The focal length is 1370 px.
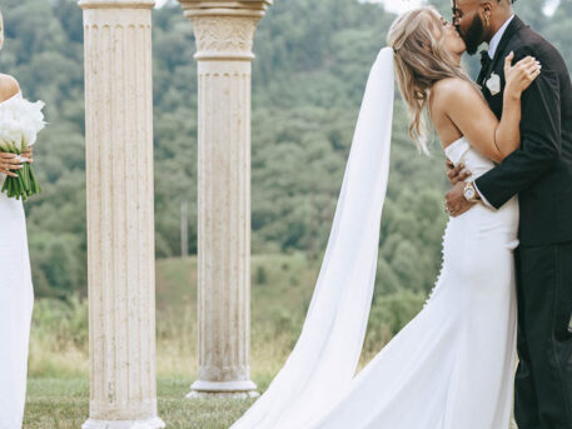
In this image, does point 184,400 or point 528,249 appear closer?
point 528,249

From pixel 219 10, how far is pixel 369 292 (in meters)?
3.87

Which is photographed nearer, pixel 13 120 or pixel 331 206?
pixel 13 120

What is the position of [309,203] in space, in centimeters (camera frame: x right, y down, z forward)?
(65, -31, 3707)

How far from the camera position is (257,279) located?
3701 cm

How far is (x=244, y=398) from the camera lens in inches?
377

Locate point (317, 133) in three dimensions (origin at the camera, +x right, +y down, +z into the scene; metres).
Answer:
(0.85, -2.21, 37.13)

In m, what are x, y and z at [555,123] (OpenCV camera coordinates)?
(1.15, -0.39, 5.82)

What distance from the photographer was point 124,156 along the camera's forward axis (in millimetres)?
7409

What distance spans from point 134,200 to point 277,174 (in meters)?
29.4

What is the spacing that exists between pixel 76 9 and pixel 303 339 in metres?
29.9

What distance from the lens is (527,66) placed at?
18.8 ft

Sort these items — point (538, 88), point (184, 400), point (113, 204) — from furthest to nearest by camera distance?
point (184, 400) > point (113, 204) > point (538, 88)

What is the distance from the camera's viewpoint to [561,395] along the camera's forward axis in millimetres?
5855

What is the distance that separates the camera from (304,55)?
4050 centimetres

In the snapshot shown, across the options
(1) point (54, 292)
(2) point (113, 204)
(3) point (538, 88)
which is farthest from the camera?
(1) point (54, 292)

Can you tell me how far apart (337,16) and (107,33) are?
3410 cm

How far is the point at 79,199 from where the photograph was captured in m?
32.7

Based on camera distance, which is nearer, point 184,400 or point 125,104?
point 125,104

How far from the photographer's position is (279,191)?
123 feet

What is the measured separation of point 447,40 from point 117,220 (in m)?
2.26

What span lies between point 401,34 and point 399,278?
29043 millimetres

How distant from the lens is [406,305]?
3061 cm
